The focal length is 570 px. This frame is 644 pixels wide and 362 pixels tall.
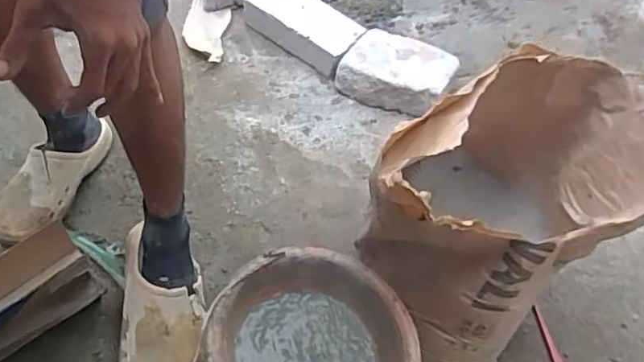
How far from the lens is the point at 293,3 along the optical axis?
3.969 ft

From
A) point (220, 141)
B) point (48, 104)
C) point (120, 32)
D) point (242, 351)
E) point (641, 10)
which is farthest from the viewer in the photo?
point (641, 10)

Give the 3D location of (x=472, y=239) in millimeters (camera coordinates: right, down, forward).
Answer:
(167, 65, 688)

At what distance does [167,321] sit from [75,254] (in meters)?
0.164

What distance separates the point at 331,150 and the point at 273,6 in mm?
356

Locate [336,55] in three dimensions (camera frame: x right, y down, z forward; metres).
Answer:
(0.025, -0.245, 1.128)

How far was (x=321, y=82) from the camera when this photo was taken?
1.172 m

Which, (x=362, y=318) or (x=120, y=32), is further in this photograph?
(x=362, y=318)

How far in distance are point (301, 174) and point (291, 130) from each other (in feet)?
0.335

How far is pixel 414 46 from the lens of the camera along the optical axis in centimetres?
116.7

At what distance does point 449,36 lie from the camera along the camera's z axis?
131.9 cm

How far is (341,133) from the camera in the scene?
1097 mm

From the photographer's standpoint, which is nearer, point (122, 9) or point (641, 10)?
point (122, 9)

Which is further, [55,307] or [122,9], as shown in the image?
[55,307]

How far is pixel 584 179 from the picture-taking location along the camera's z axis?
0.833 m

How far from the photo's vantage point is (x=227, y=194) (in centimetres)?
98.4

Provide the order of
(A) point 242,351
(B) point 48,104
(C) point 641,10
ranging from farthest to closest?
(C) point 641,10
(B) point 48,104
(A) point 242,351

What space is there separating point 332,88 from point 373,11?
0.268 meters

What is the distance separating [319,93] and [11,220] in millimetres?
616

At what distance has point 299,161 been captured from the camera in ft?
3.454

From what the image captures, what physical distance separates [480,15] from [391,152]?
765 mm

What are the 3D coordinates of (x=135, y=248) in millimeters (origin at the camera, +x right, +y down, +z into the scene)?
(-281, 101, 841)

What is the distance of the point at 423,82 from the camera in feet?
3.611
